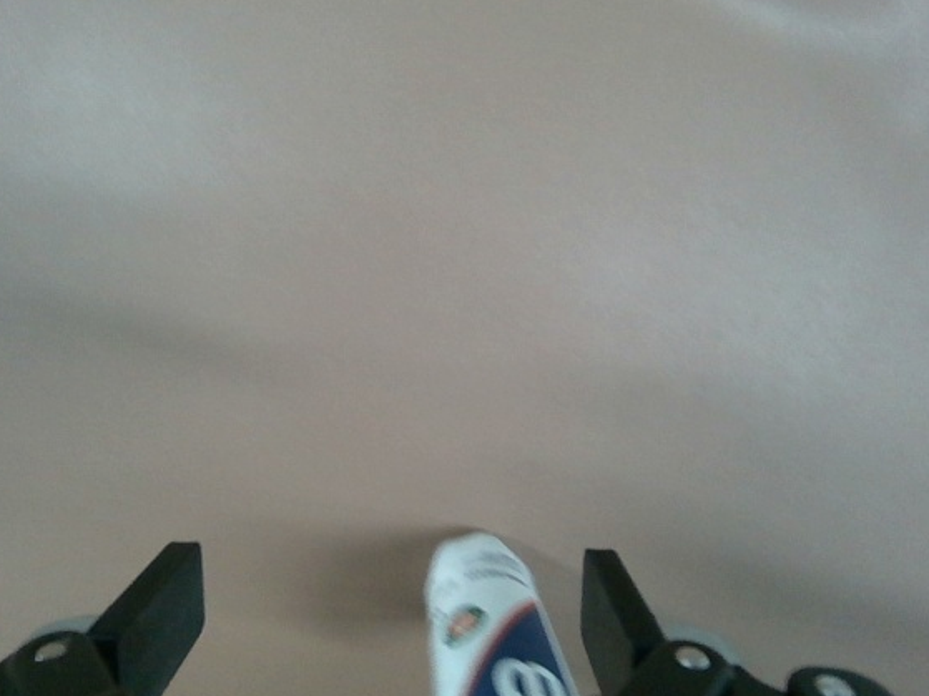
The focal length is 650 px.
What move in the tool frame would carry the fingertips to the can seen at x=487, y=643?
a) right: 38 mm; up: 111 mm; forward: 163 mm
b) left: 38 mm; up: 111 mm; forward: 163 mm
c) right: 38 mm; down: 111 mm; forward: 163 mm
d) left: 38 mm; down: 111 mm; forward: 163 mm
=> c
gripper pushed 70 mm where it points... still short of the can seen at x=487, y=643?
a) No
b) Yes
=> b
